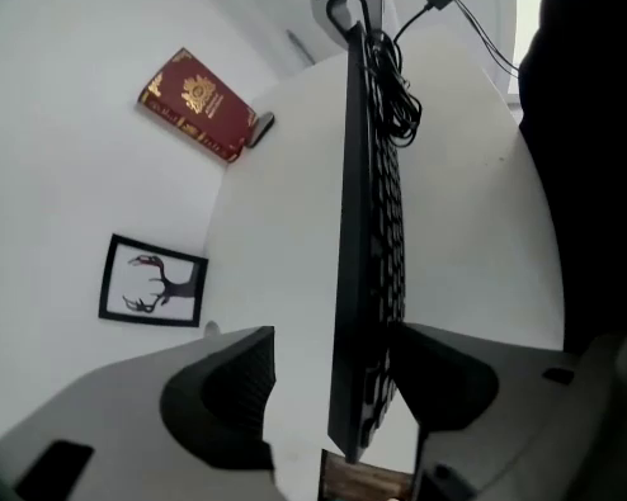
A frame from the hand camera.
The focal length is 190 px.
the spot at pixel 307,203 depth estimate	28.4 centimetres
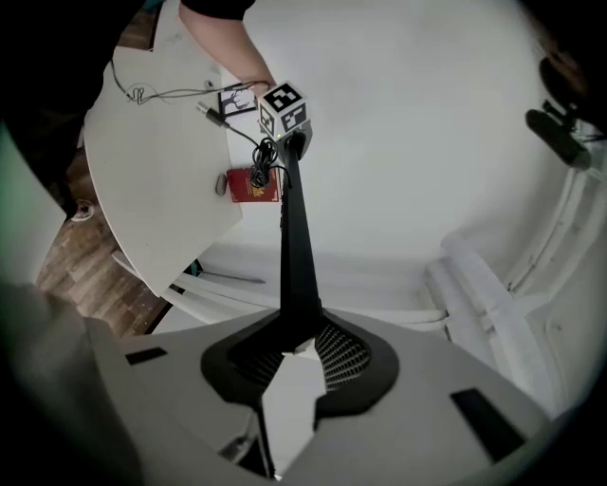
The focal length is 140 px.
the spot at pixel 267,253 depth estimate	96.0 centimetres
